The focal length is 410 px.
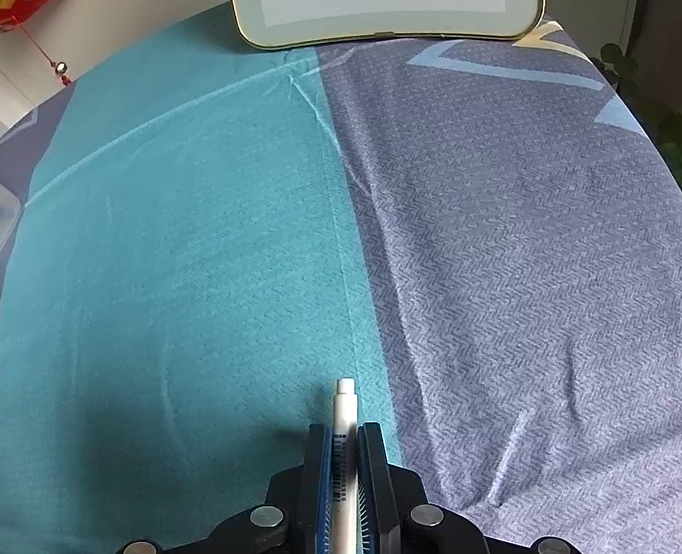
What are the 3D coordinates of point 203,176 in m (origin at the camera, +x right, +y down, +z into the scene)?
(-0.072, -0.055, 0.208)

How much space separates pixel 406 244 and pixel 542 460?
94 mm

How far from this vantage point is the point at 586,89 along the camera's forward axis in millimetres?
176

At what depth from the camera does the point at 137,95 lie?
28.0 cm

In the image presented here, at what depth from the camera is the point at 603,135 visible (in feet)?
0.532

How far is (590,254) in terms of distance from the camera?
0.457 feet

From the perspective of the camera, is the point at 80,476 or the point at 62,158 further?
the point at 62,158

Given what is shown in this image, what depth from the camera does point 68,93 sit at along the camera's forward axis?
0.347 meters

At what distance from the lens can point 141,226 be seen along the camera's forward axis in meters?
0.205

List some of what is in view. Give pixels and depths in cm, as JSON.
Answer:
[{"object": "white pen", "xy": [343, 548], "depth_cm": 10.6}]

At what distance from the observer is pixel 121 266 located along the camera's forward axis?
196 mm

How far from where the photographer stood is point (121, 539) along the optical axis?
130 millimetres

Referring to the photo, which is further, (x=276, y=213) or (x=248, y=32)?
(x=248, y=32)

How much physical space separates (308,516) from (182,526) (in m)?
0.090

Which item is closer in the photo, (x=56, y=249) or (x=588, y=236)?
(x=588, y=236)

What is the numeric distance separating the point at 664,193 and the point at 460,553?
0.173 m

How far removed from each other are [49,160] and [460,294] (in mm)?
344

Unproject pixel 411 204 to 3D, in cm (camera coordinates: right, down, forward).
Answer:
(2.9, -3.0, 16.8)
